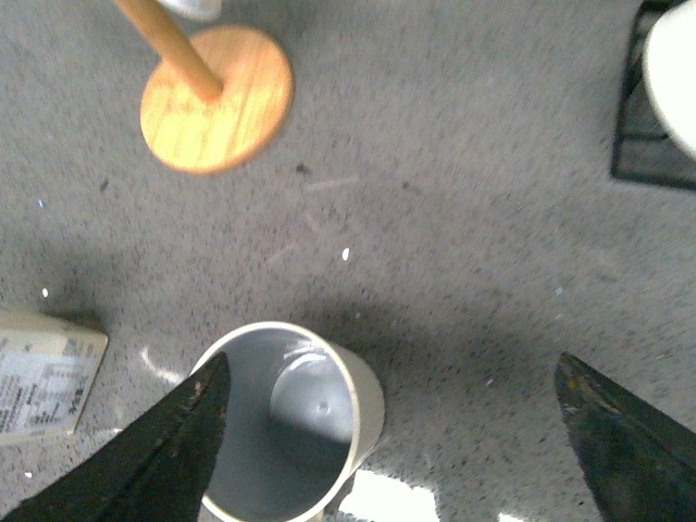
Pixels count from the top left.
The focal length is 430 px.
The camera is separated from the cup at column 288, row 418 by 264 millimetres.
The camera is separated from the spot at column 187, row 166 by 331 millimetres.
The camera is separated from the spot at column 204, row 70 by 319 millimetres.
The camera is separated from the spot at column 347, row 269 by 292 millimetres.
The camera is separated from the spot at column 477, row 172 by 291 millimetres.
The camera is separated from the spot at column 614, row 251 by 259 millimetres.
